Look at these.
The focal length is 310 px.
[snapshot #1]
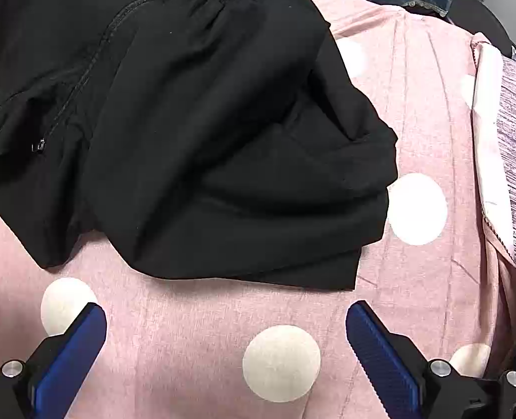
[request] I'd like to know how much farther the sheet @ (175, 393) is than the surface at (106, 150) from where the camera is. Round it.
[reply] roughly 2 inches
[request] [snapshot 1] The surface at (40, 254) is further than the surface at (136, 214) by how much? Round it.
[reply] roughly 3 inches
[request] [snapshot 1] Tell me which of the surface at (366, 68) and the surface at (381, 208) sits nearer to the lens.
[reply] the surface at (381, 208)
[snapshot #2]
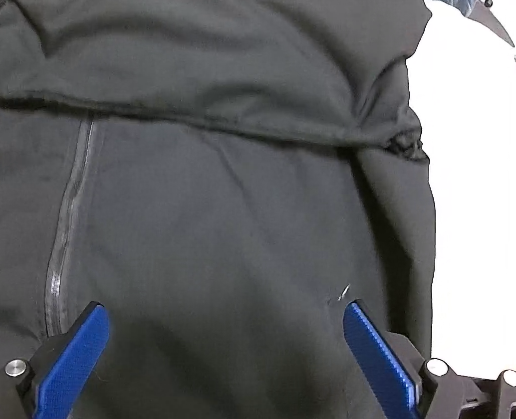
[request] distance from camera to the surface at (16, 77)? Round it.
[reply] roughly 7 inches
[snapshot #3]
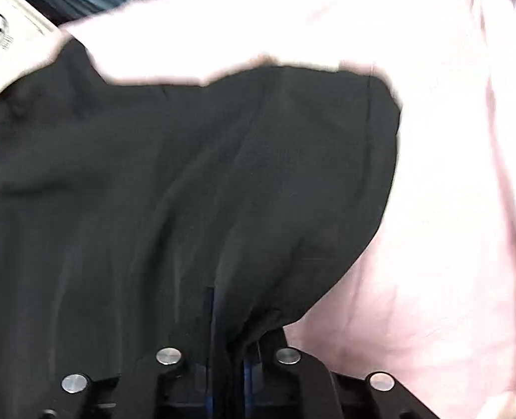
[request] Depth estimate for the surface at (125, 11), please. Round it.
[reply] roughly 15 inches
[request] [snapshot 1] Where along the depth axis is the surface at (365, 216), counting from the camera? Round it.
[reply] roughly 11 inches
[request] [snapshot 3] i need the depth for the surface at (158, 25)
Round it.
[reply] roughly 14 inches
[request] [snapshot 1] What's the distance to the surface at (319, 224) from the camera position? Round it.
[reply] roughly 11 inches
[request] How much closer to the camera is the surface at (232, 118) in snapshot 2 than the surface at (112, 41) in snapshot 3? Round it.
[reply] 6 inches
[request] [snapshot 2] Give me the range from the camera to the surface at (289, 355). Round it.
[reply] roughly 7 inches
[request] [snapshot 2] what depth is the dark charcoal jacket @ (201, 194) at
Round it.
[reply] roughly 8 inches
